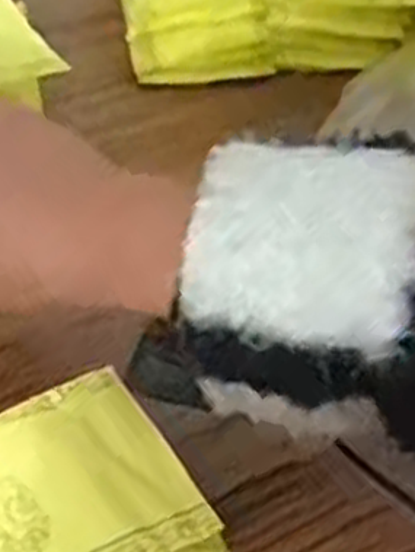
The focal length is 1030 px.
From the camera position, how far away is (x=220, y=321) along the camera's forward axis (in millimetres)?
371

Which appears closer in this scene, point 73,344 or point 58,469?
point 58,469

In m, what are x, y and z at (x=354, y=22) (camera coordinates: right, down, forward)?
(0.090, -0.154, 0.677)

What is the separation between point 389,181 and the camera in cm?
37.1

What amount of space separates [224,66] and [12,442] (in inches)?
13.90

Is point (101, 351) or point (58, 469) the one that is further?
point (101, 351)

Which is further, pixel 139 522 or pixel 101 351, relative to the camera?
pixel 101 351

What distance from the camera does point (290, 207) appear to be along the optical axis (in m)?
0.372

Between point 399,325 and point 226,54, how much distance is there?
36.3 centimetres

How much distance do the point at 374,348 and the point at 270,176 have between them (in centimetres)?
7.4

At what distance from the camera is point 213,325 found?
0.374 meters

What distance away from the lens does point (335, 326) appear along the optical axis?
35.5cm

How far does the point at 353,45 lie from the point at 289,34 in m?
0.043

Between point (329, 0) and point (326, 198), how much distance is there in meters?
0.310

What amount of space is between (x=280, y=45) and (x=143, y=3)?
0.313 feet

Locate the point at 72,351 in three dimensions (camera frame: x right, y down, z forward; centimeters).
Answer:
(-6.0, 3.3, 45.5)

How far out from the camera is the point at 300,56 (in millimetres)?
689

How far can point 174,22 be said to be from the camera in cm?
64.7

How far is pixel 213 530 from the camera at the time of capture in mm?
398

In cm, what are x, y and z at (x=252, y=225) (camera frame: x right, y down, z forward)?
(1.6, -1.7, 37.1)

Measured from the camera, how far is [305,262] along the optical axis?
36.2 centimetres
